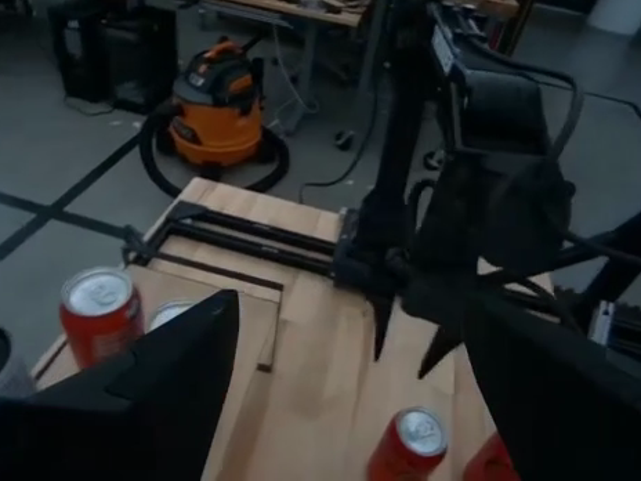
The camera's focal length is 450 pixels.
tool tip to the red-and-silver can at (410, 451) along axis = 26 centimetres
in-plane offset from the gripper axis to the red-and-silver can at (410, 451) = 9 centimetres right and 31 centimetres down
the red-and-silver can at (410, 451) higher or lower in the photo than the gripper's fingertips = lower
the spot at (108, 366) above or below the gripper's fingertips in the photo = below
